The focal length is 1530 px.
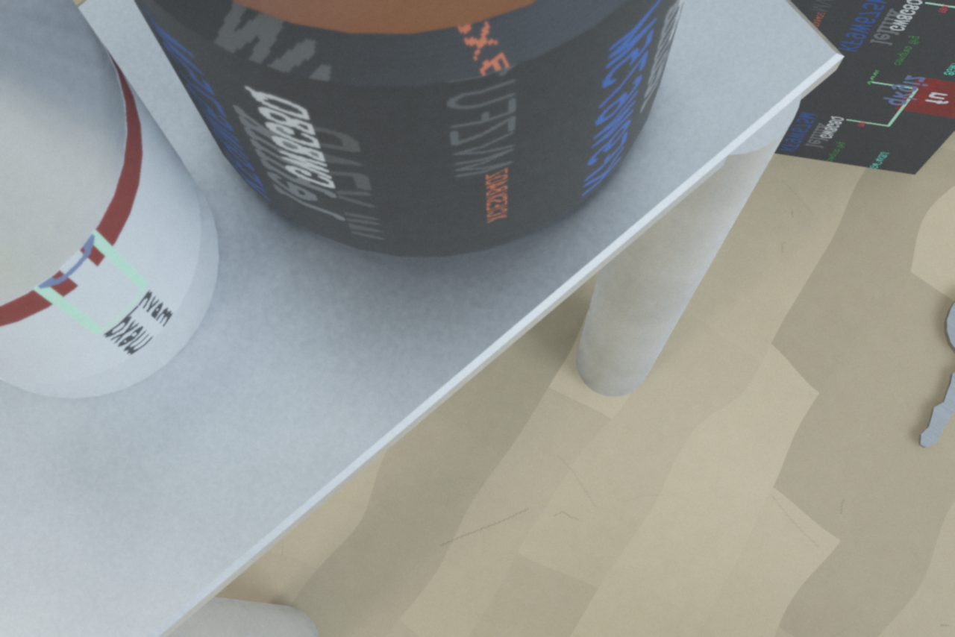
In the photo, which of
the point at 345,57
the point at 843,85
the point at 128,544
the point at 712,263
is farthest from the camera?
the point at 712,263

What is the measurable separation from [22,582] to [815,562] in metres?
0.308

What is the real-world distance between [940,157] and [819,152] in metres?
0.043

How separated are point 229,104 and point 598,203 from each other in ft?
0.245

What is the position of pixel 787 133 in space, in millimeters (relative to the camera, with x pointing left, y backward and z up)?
(-99, -487, 59)

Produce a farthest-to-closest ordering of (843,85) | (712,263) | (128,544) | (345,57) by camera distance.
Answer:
1. (712,263)
2. (843,85)
3. (128,544)
4. (345,57)

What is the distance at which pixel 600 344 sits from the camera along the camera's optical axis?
424 millimetres

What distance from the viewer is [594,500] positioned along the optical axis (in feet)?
1.595

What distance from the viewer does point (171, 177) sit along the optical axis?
20.6 centimetres

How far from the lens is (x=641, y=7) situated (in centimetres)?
16.9

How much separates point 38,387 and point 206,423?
2.6 centimetres

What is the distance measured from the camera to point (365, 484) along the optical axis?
0.488 m

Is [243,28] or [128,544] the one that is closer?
[243,28]

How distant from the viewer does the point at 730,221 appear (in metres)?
0.293

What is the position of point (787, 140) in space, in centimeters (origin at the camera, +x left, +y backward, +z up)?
(-10.0, -49.4, 5.8)

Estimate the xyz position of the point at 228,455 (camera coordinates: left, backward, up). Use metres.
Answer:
(0.038, -0.234, -0.021)

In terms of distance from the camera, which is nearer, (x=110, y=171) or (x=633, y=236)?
(x=110, y=171)

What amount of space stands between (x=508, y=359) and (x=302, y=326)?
0.261 meters

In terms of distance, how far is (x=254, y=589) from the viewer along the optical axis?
0.482 metres

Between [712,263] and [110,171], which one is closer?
[110,171]

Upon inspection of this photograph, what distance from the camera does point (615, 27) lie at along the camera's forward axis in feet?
0.549

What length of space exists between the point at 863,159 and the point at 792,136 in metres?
0.028

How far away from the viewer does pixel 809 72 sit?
245mm
